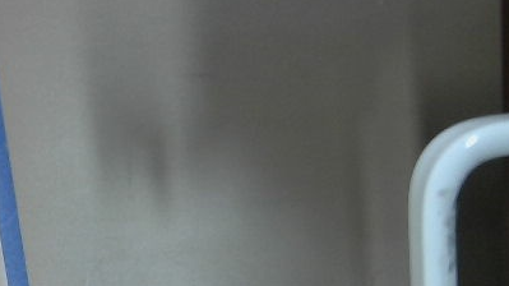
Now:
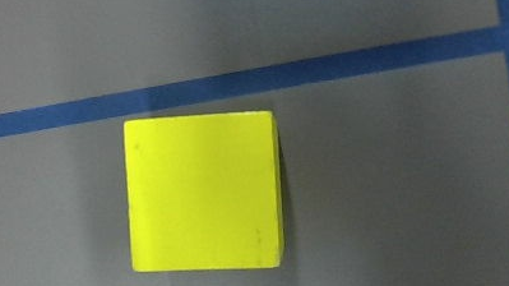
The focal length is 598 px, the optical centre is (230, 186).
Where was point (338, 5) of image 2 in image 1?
out of view
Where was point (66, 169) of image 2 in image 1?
out of view
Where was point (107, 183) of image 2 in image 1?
out of view
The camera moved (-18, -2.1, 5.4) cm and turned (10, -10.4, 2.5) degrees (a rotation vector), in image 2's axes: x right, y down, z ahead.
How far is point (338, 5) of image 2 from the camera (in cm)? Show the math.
Match in image 1: out of view, so can't triangulate
Depth ≈ 24.4 cm
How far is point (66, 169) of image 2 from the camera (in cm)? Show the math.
Match in image 1: out of view, so can't triangulate
Depth ≈ 26.4 cm
